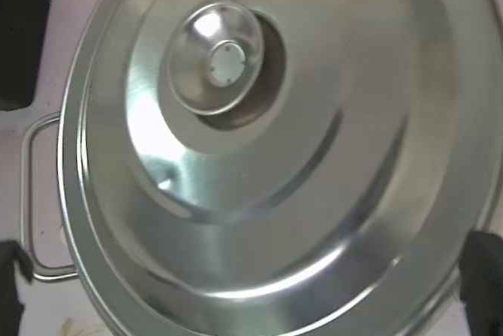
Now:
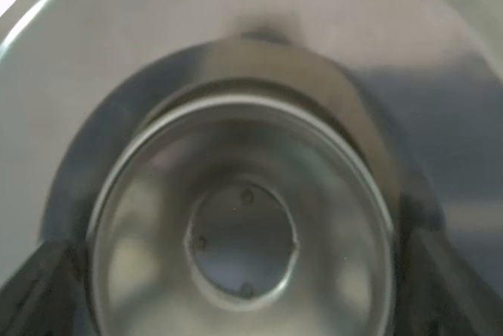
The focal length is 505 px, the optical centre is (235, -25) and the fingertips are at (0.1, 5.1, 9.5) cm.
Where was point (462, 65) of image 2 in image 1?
out of view
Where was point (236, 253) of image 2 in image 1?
[224, 69]
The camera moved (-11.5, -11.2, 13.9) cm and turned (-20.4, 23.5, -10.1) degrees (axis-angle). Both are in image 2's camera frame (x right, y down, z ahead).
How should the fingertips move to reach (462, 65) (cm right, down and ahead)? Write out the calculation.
In image 1: out of view, so can't triangulate
Estimated depth ≈ 10.5 cm
Right of the camera ≈ 4.7 cm
Down from the camera ≈ 1.7 cm
Offset = (right, down, depth) − fingertips = (4.7, 1.7, 10.5) − (0.1, 5.1, 9.5) = (4.6, -3.4, 1.0) cm
Between the fingers? no
